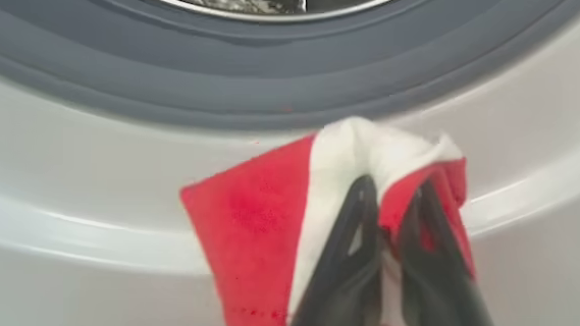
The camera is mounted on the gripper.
Identify the one closer to the camera: the surface at column 386, row 83 or the surface at column 561, row 267. Answer: The surface at column 386, row 83
Give me the direct distance from the surface at column 561, row 267 to the surface at column 107, row 69. I need it in cm. Answer: 23.9 centimeters
What is the depth value of the surface at column 97, row 64? I need it in cm. Answer: 20.3 centimeters
The surface at column 566, row 205 or the surface at column 527, row 276, farther from camera? Answer: The surface at column 527, row 276
Quick sanity check: the surface at column 291, row 105 more than 10 centimeters out from the camera? Answer: Yes
At what distance from the camera does the surface at column 107, row 69 appear? I need it in cm. Answer: 20.3 centimeters
